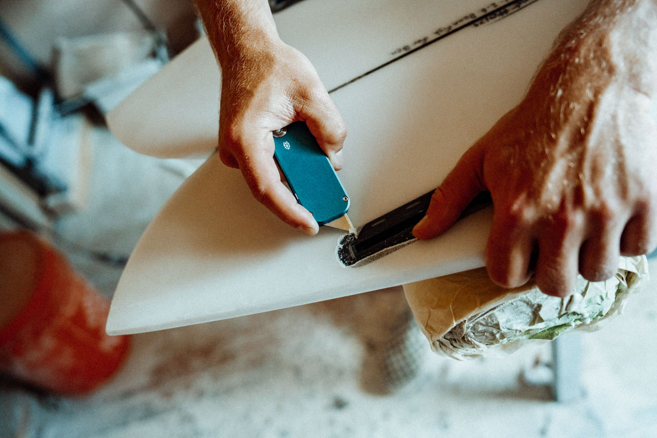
The teal utility knife measures 0.037 metres across.
The teal utility knife sits 0.381 metres from the camera.
The span of the teal utility knife along its longest direction is 0.094 metres.
